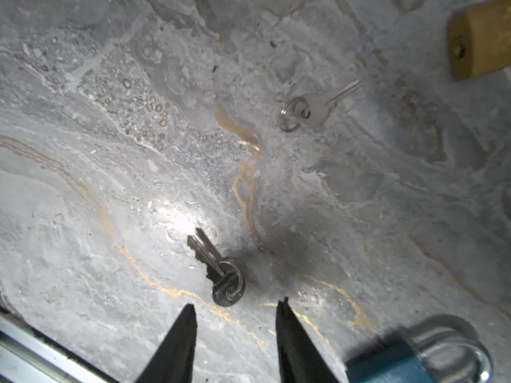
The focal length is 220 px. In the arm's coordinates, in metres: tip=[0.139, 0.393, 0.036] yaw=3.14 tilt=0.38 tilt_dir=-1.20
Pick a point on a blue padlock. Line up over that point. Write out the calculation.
Blue padlock: pixel (392, 371)
Going straight down, the gripper lands at: (241, 282)
Error right in the picture: about 0.075 m
Error up in the picture: about -0.033 m
Picture right, in the arm's axes = (cos(yaw), sin(yaw)) = (cos(3.14), sin(3.14)) = (-1.000, 0.002)
Picture up, in the arm's axes = (-sin(yaw), cos(yaw)) = (-0.002, -1.000)
Move = error right * picture right + error up * picture up = 0.075 * (-1.000, 0.002) + (-0.033) * (-0.002, -1.000) = (-0.075, 0.033) m
Target = tip + move = (0.139, 0.393) + (-0.075, 0.033) = (0.064, 0.426) m
Length of the move = sqrt((-0.075)^2 + 0.033^2) = 0.082 m
Lined up to begin with (within 0.02 m)? 0.082 >= 0.02, so no
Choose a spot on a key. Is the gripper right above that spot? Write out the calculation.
Key: pixel (312, 112)
Going straight down, the gripper lands at: (241, 282)
Error right in the picture: about 0.035 m
Error up in the picture: about 0.083 m
Picture right, in the arm's axes = (cos(yaw), sin(yaw)) = (cos(3.14), sin(3.14)) = (-1.000, 0.002)
Picture up, in the arm's axes = (-sin(yaw), cos(yaw)) = (-0.002, -1.000)
Move = error right * picture right + error up * picture up = 0.035 * (-1.000, 0.002) + 0.083 * (-0.002, -1.000) = (-0.035, -0.083) m
Target = tip + move = (0.139, 0.393) + (-0.035, -0.083) = (0.104, 0.310) m
Length of the move = sqrt((-0.035)^2 + (-0.083)^2) = 0.090 m
Lined up (within 0.02 m)? 0.090 >= 0.02, so no
